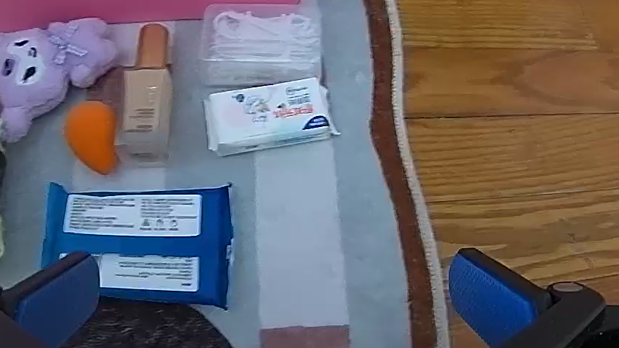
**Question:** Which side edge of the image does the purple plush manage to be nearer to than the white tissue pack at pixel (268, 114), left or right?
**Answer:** left

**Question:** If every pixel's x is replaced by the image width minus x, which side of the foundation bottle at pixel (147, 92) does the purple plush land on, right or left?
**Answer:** right

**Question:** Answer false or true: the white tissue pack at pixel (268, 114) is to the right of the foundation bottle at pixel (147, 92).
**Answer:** true

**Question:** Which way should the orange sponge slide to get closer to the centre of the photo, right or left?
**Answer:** right

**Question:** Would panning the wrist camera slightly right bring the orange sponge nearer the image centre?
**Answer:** no

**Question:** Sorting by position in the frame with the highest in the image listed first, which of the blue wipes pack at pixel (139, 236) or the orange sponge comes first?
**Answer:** the orange sponge

